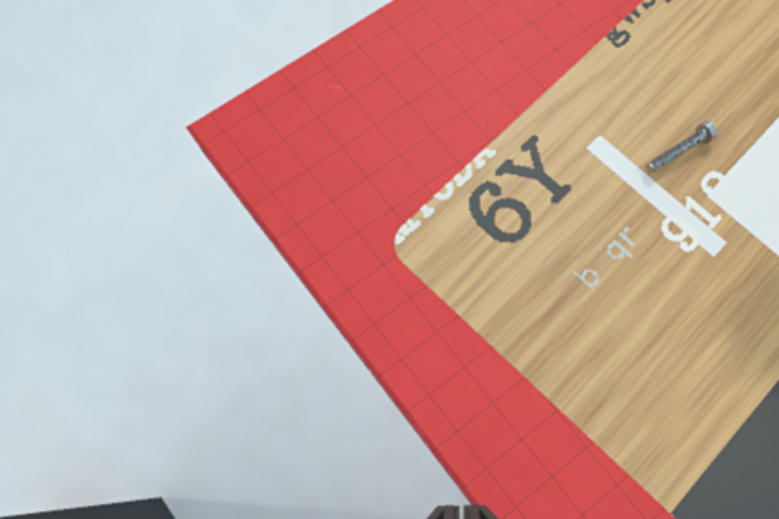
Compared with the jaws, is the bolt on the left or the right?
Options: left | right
right
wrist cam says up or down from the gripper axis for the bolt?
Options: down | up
up
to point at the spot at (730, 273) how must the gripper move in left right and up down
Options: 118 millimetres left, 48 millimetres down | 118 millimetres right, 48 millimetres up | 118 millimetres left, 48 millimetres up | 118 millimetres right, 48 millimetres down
118 millimetres right, 48 millimetres up
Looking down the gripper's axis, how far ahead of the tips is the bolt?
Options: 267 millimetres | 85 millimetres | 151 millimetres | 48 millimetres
151 millimetres
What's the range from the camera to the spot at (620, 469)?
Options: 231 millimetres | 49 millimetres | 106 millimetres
231 millimetres
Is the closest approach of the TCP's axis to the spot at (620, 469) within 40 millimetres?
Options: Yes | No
No
